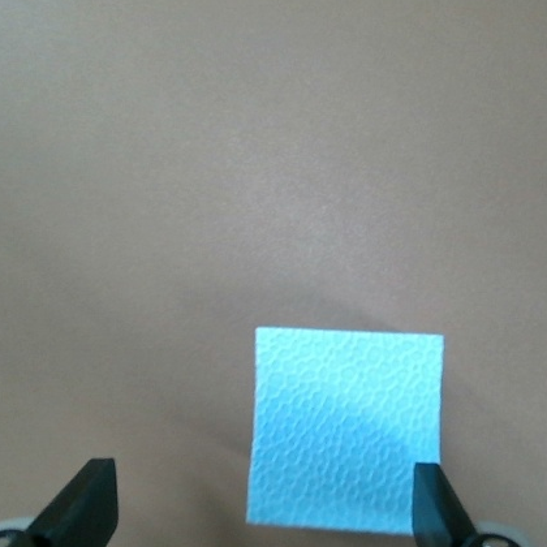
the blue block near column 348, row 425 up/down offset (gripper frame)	2.1 centimetres up.
